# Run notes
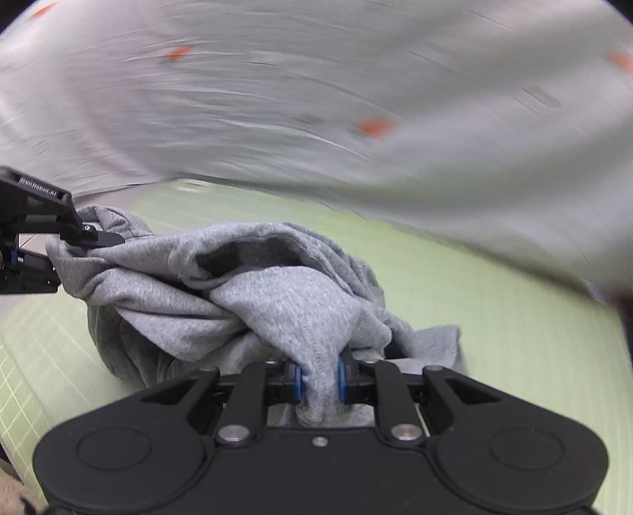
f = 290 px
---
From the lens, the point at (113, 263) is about 127 mm away.
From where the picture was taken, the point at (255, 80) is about 467 mm away.
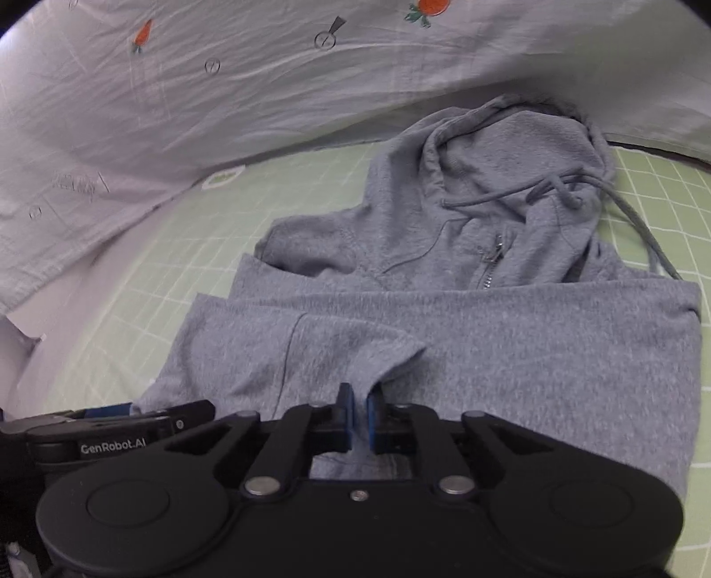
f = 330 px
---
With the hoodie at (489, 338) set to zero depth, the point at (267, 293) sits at 79 mm.
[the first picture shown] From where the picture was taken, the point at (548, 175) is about 374 mm away.
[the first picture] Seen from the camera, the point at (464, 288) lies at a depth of 428 mm.
